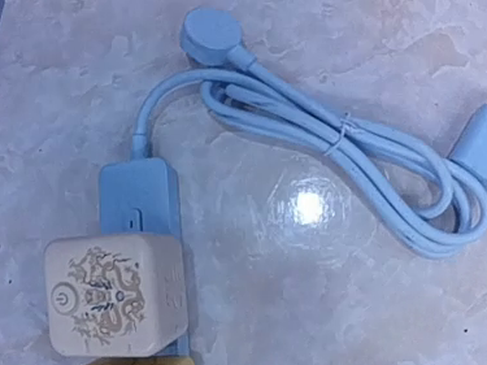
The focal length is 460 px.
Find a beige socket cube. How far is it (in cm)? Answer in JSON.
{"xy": [116, 286], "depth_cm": 19.9}
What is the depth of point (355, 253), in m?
0.264
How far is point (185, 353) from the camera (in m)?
0.263
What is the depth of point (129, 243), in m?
0.200
